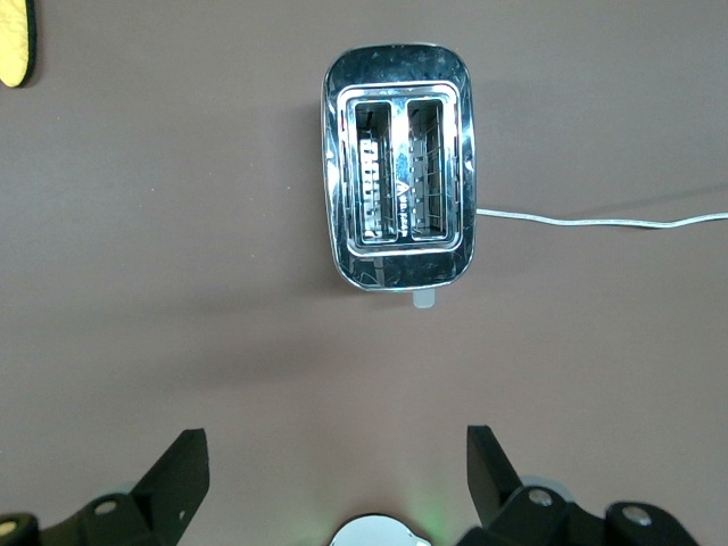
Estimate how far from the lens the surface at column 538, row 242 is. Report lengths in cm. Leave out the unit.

64.5

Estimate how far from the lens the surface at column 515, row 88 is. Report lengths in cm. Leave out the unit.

60.9

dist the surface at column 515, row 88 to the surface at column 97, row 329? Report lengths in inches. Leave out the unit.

27.3

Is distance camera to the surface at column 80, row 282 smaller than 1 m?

Yep

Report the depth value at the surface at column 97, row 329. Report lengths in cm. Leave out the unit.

64.3

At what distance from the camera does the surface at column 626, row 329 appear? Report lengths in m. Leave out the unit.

0.671

